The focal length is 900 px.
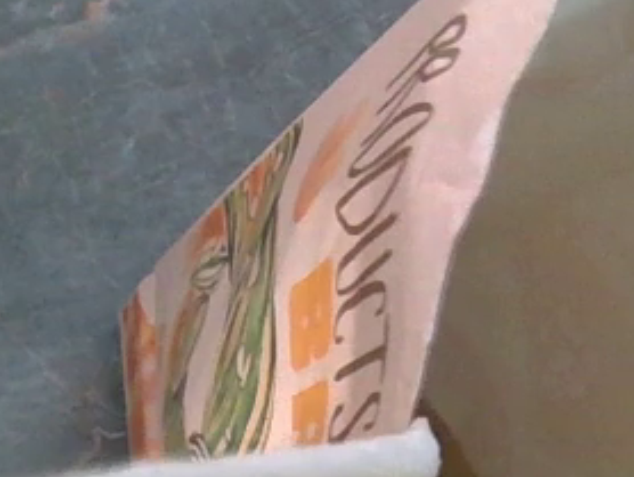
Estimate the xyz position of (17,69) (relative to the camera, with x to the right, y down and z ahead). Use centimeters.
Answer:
(-11.9, -6.7, 37.1)

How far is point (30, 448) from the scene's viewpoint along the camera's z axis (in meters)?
0.325

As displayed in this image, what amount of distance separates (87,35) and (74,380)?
146mm

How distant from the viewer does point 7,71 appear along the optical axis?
370 millimetres

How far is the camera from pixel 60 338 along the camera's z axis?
13.45 inches

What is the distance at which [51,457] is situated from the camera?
1.070 ft

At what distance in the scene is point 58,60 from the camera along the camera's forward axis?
0.380 meters

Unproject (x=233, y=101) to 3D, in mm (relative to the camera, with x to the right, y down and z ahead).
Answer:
(-36, -60, 403)

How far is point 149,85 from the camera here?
15.40 inches

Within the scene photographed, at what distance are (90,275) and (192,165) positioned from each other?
0.066 metres

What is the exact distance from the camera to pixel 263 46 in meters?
0.419

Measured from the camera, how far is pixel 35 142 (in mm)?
364

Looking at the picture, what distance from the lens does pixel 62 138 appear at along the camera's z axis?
0.369 m

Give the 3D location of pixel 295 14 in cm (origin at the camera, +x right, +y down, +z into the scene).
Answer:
(-1.0, -10.5, 43.1)

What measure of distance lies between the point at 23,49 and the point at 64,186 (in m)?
0.060

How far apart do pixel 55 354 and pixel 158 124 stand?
0.351ft
